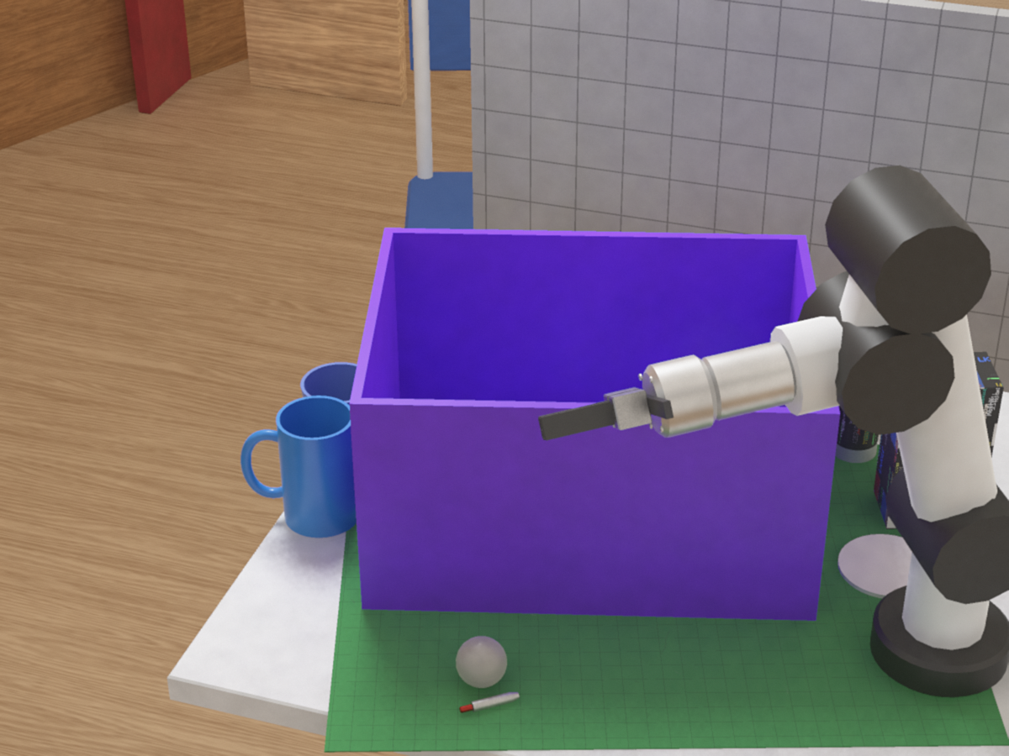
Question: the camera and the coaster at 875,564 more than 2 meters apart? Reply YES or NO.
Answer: NO

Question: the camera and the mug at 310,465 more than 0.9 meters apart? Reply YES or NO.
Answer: YES

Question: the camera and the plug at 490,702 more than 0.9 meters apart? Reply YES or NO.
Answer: YES

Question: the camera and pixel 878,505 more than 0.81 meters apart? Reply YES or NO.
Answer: YES

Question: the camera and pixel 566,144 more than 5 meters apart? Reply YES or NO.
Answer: NO

